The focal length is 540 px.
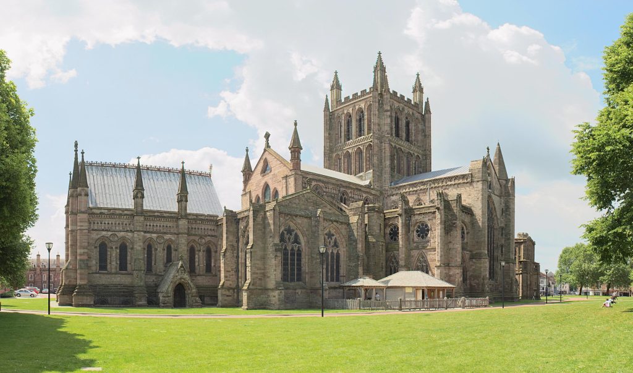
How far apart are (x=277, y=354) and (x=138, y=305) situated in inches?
1339

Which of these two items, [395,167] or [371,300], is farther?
[395,167]

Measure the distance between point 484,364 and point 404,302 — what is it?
27.7 m

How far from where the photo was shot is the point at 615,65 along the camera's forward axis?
92.6ft

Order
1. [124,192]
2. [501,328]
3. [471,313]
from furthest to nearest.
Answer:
[124,192] → [471,313] → [501,328]

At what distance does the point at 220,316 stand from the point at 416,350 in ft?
66.9

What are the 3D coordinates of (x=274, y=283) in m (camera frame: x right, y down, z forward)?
(-3.50, 8.03, 44.50)

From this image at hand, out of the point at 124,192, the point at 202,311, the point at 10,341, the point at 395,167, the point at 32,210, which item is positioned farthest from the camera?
the point at 395,167

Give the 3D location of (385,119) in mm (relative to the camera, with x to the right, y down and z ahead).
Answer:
(9275, -9067, 72375)

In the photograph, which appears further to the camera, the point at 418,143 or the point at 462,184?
the point at 418,143

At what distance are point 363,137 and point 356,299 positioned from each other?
33867mm

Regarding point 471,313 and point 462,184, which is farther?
point 462,184

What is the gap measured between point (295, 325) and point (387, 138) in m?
47.7

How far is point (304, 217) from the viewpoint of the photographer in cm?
4859

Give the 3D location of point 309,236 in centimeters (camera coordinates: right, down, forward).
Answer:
(-64, 454, 4872)

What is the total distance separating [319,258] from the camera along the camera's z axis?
4850 centimetres

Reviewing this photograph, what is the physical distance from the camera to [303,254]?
48.3 m

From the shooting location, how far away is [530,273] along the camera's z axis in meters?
76.6

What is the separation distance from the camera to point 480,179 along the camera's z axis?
60.4 metres

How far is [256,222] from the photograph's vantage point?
45.6 metres

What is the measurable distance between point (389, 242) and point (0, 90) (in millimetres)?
42770

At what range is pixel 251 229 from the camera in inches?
1781

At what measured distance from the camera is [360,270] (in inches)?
1983
